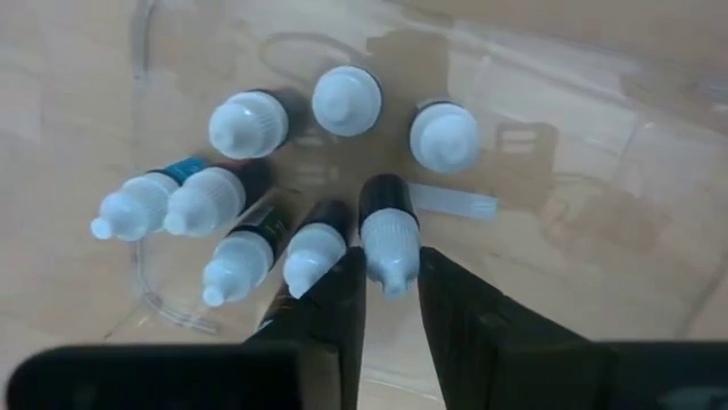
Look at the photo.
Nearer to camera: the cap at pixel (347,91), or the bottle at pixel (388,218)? The cap
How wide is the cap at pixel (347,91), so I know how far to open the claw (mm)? Around 18 millimetres
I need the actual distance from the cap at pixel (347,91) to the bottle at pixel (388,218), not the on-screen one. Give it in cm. Around 4.0 centimetres
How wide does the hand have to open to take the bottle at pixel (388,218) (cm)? Around 1.7 centimetres
